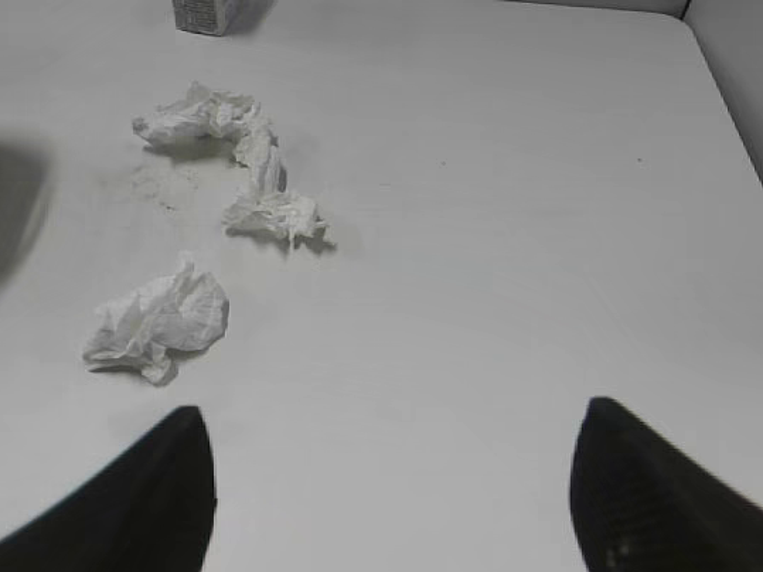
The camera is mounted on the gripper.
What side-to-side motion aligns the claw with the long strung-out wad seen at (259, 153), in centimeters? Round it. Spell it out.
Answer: left eight centimetres
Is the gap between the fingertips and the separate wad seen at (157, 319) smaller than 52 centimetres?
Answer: yes
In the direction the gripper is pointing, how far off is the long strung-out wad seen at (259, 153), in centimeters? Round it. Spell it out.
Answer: thirty-six centimetres
